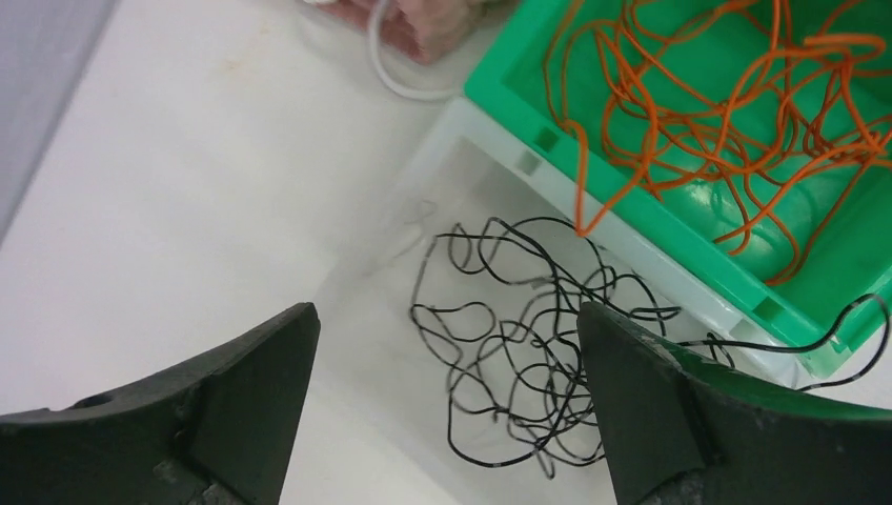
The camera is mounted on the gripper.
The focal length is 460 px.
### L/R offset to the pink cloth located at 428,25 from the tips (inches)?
0.3 inches left

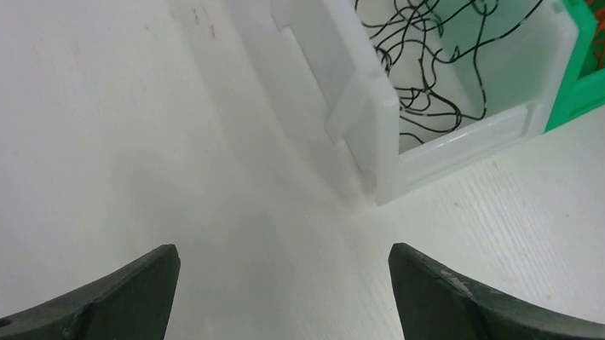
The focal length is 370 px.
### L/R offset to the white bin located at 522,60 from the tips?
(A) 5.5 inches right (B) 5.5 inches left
A

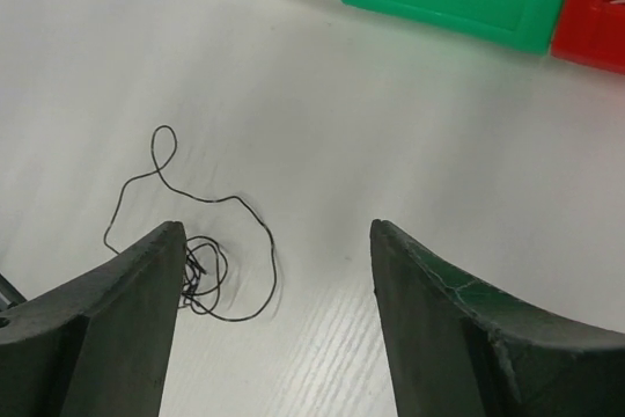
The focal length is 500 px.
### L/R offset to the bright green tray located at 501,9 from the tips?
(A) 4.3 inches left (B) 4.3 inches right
B

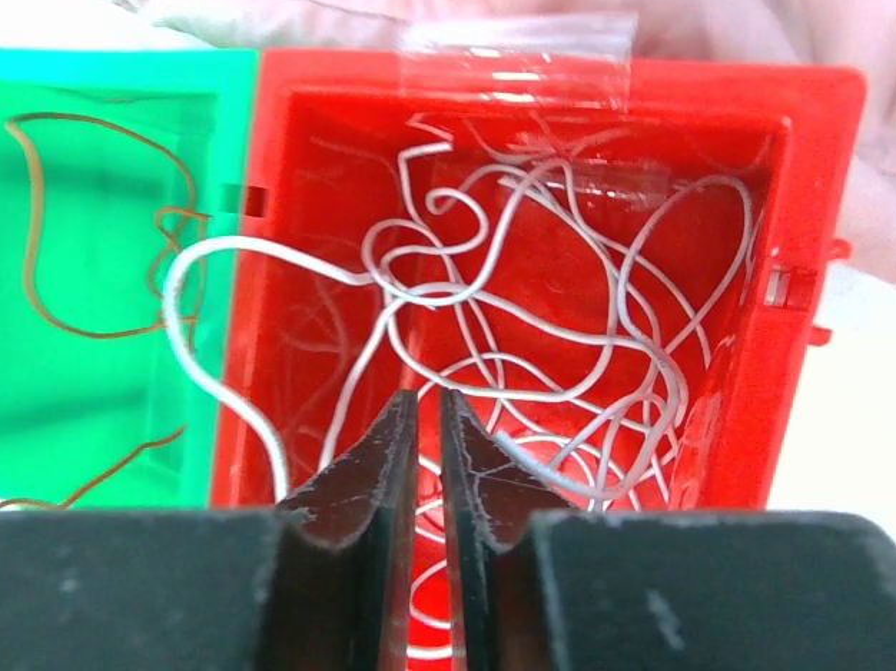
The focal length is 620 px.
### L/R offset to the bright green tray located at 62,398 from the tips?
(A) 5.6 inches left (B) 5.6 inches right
A

